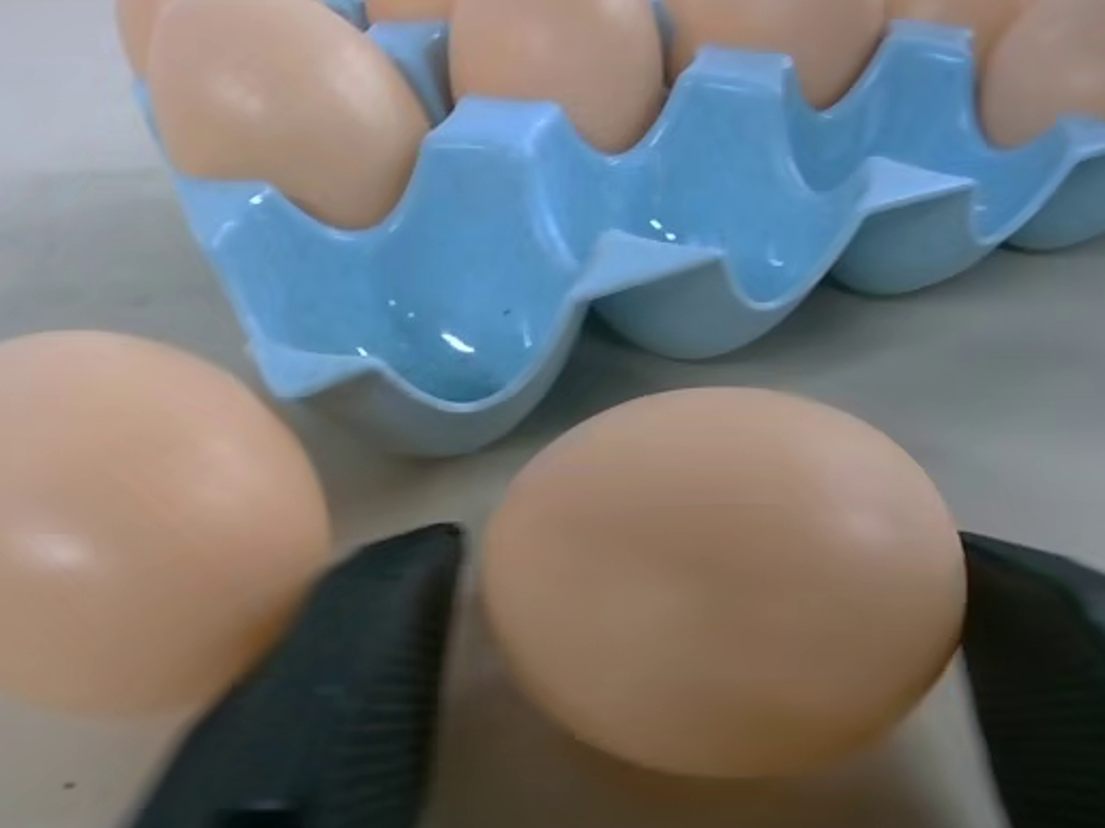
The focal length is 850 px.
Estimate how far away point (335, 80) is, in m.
0.134
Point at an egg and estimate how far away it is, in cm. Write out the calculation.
Position in the image: (722, 569)
Opposite edges: (481, 583), (964, 583)
Apparent span = 964 - 481 = 483 px
Real span ≈ 5.0 cm
Depth = focal length * real span / apparent span = 850 * 5.0 / 483 = 8.8 cm
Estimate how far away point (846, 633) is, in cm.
8.0
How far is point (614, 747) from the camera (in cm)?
8.5
